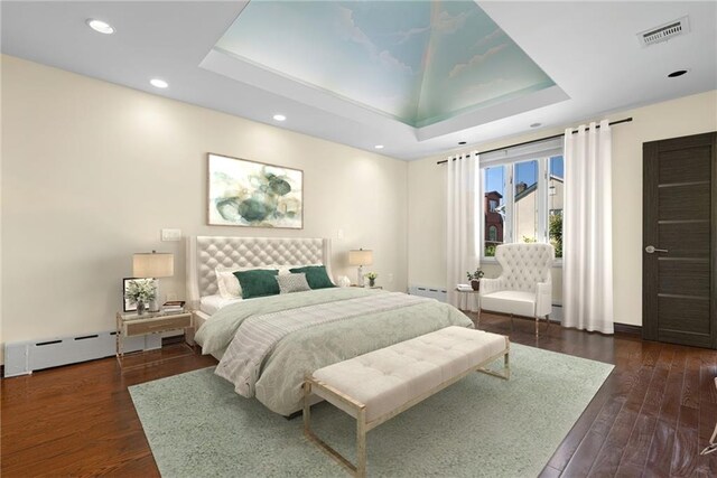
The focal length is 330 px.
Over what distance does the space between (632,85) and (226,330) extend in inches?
193

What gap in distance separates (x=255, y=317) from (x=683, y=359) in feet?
14.1

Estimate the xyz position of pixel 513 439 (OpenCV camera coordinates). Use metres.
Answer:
(0.95, 1.23, 2.00)

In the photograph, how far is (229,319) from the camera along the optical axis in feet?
9.29

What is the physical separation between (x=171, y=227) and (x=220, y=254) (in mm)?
628

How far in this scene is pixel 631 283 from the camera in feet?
13.9

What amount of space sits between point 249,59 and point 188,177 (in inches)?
62.1

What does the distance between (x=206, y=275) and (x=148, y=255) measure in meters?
0.78

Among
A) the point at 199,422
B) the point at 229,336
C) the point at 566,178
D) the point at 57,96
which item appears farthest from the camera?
the point at 566,178

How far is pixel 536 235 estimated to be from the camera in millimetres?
5277

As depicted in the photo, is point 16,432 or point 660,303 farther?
point 660,303

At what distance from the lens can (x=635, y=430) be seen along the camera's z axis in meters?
2.09

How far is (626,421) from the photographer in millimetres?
2197

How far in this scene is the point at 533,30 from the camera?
2717 millimetres

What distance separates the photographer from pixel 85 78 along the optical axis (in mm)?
3367

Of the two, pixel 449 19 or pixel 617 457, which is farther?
pixel 449 19

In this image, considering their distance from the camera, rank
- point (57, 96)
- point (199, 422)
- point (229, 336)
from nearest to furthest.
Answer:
point (199, 422) < point (229, 336) < point (57, 96)

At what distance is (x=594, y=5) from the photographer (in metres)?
2.42

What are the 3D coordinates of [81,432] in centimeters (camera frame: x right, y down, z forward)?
(-177, 124, 208)

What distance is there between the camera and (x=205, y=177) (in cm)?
416

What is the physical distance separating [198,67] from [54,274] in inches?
97.9

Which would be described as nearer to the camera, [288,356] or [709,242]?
[288,356]

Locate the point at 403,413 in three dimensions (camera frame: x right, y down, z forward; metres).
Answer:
(0.32, 1.23, 2.29)
